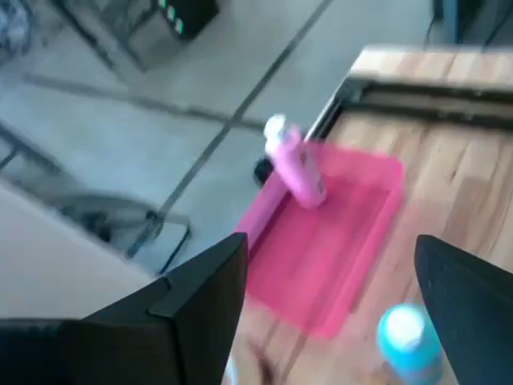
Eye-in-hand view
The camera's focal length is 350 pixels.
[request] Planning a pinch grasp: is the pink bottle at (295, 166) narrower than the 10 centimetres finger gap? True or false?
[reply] true
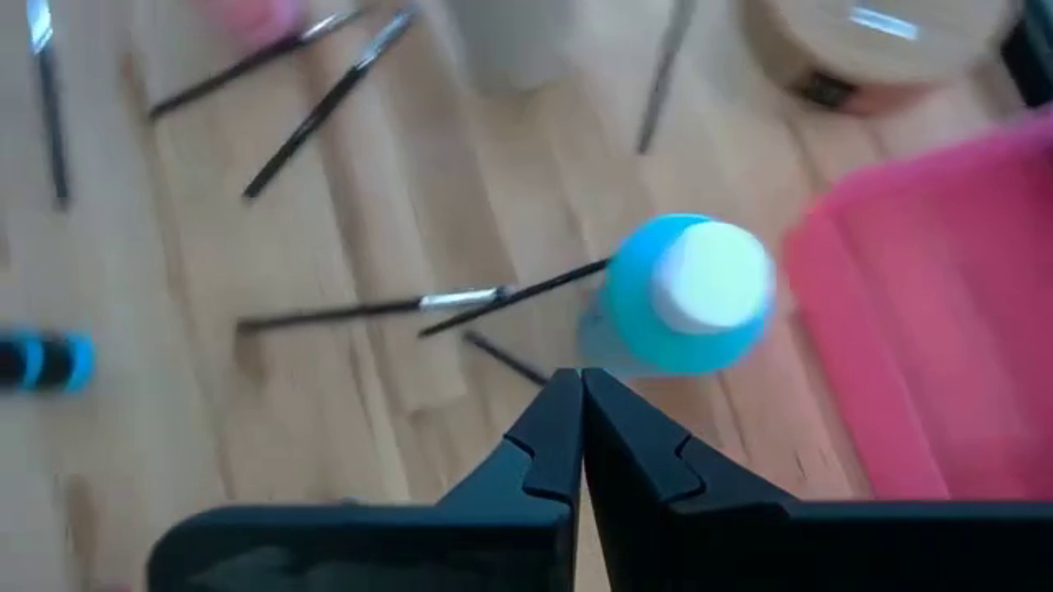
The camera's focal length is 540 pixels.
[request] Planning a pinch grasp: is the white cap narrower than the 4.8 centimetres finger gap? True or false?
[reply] true
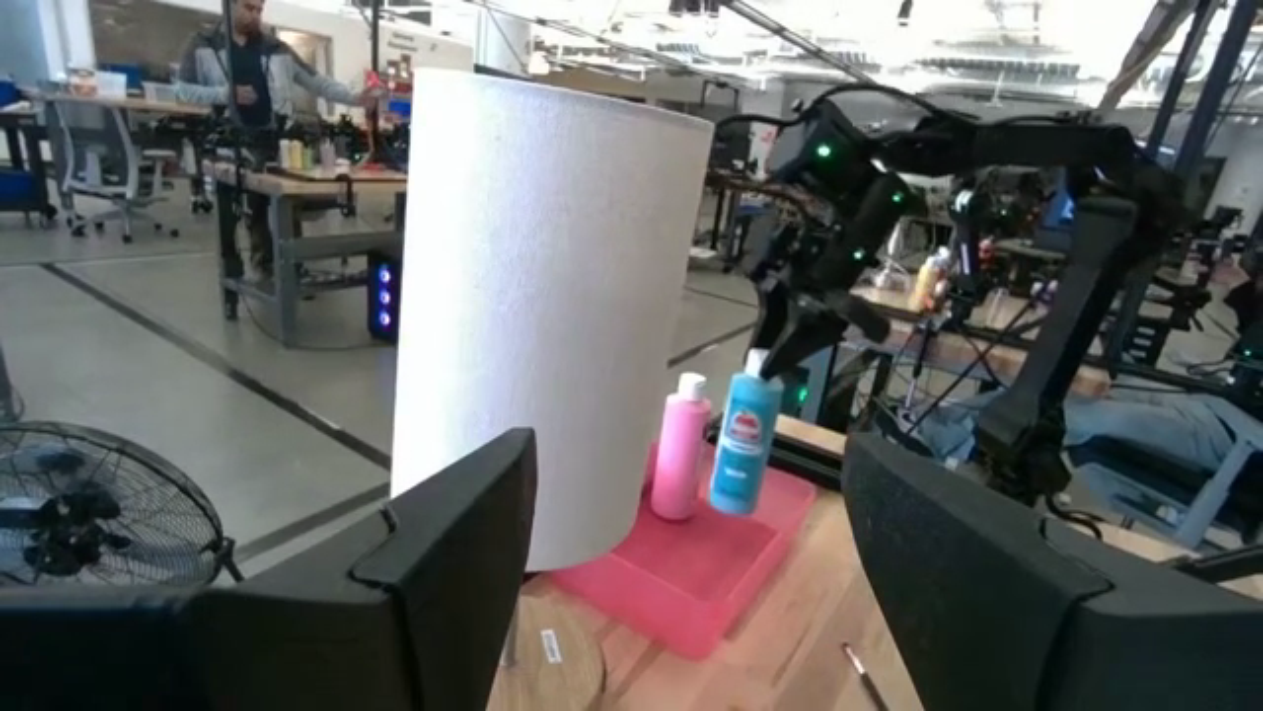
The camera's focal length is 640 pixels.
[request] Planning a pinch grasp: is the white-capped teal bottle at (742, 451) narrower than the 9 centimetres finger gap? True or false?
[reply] true
